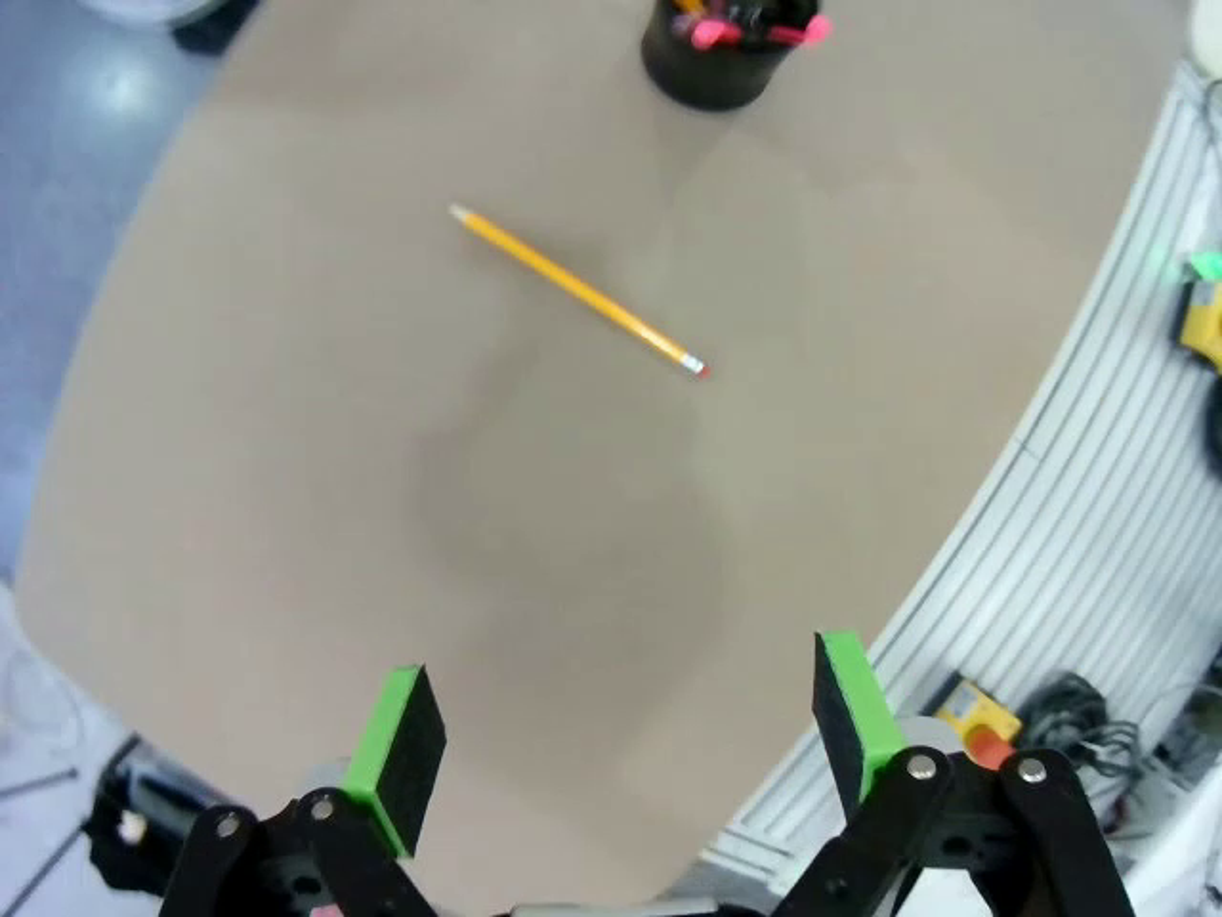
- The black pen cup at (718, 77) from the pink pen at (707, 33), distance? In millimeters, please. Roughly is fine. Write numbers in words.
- Sixty-three millimetres.
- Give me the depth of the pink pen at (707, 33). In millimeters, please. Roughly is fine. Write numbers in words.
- Two hundred sixty-eight millimetres.
